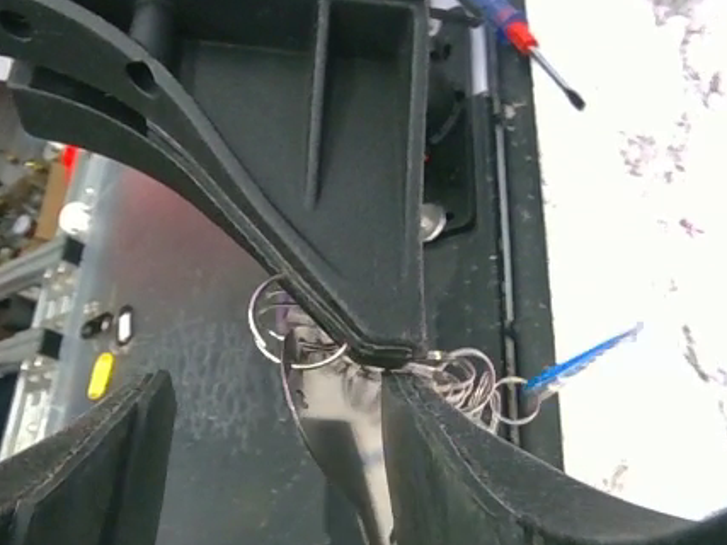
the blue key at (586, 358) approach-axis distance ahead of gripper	127 millimetres
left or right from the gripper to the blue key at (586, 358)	right
